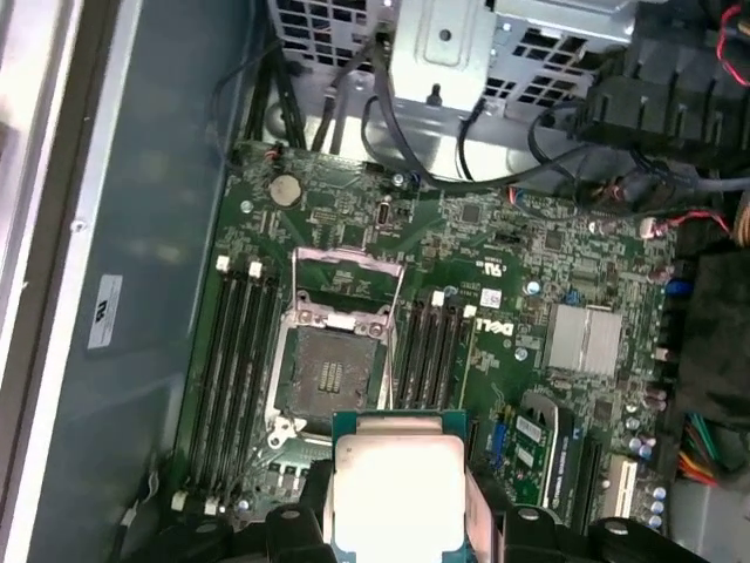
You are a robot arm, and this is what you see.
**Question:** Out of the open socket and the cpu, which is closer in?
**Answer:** The cpu

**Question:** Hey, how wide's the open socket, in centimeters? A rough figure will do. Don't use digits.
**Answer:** Seven centimetres

